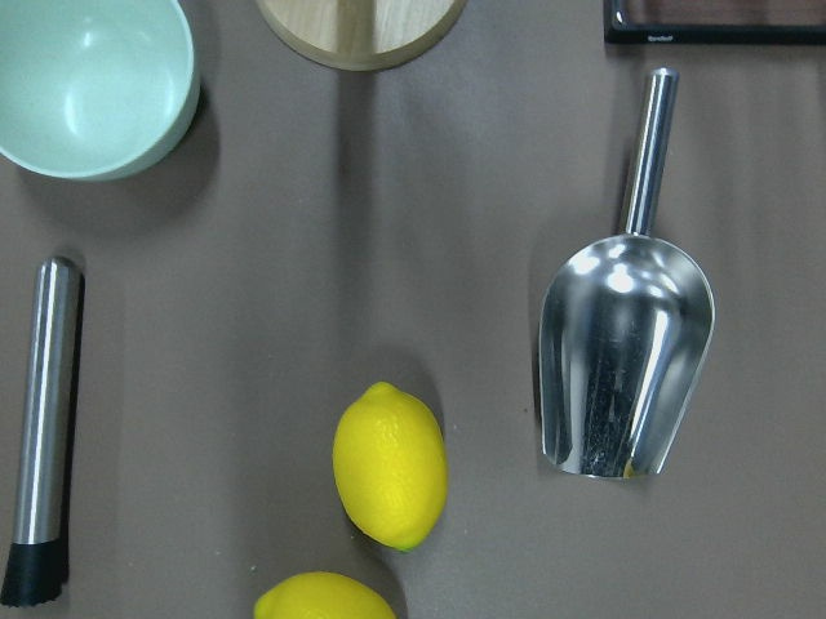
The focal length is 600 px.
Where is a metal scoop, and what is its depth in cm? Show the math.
Location: (626, 323)
Edges: (575, 256), (713, 302)
Size in the image = √((713 − 575)² + (302 − 256)²) = 145 px
Real size ≈ 8.1 cm
Depth = focal length × real size / size in the image = 600 × 8.1 / 145 = 33.5 cm
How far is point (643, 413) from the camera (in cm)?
34.8
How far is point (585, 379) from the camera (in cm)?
35.2
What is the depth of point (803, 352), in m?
0.372
